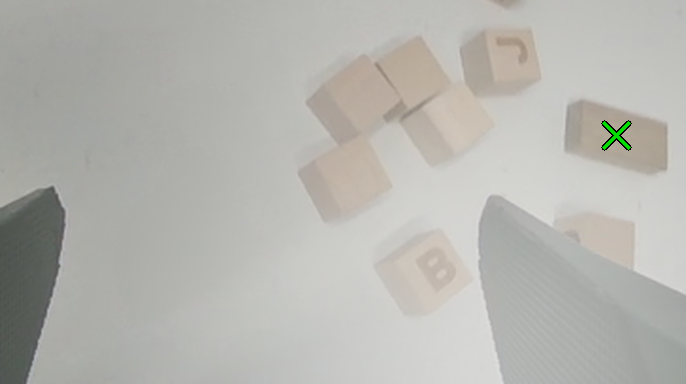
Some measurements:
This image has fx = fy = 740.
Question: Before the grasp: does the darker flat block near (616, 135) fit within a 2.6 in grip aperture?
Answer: yes

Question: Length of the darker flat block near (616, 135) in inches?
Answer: 2.5 in

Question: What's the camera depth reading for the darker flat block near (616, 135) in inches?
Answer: 16.4 in

